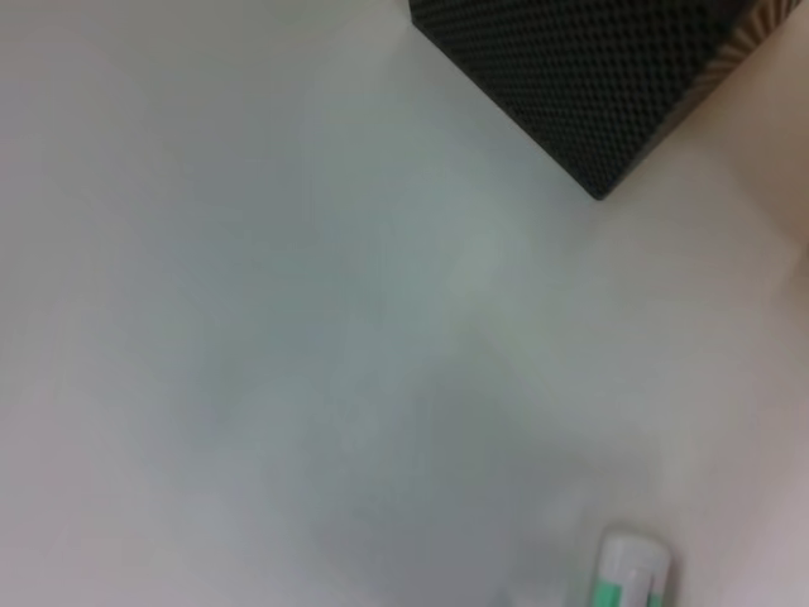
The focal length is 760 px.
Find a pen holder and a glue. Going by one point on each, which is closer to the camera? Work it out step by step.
Pen holder: at (569, 77), depth ≈ 15.5 cm
Glue: at (627, 574), depth ≈ 19.1 cm
Comparison: 15.5 < 19.1
Closer to the camera: pen holder
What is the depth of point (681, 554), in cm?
19.3
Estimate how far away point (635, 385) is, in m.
0.20
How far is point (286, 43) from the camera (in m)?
0.21
